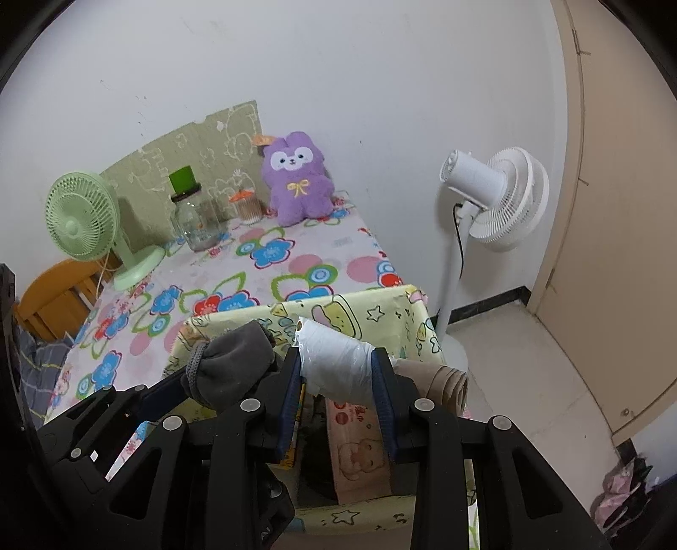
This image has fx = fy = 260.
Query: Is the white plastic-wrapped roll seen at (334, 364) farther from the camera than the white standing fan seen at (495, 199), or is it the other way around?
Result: the white standing fan
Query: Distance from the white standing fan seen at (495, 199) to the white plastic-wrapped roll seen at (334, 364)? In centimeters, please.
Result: 61 cm
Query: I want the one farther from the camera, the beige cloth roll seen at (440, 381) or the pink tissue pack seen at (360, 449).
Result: the pink tissue pack
